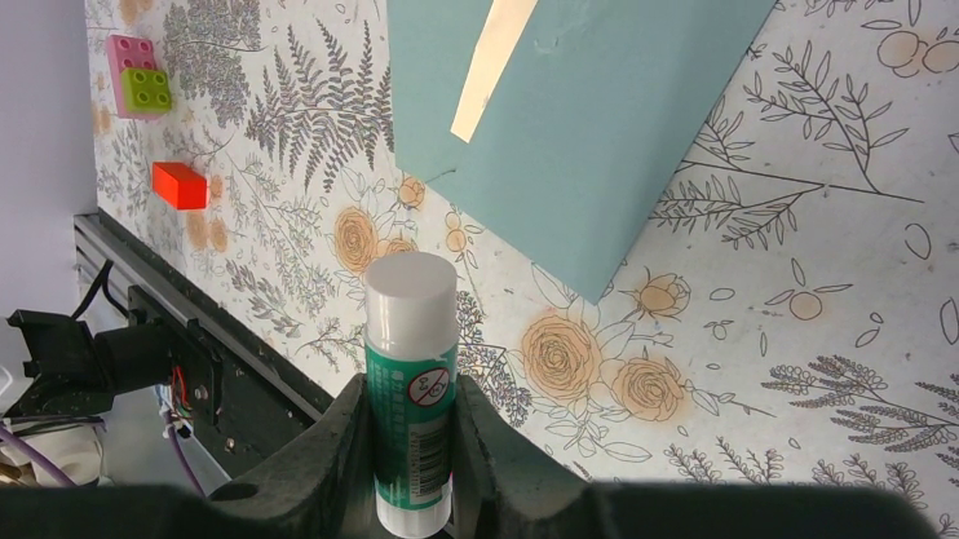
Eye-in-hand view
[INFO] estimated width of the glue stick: 1.8 centimetres.
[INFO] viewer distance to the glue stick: 10.7 centimetres.
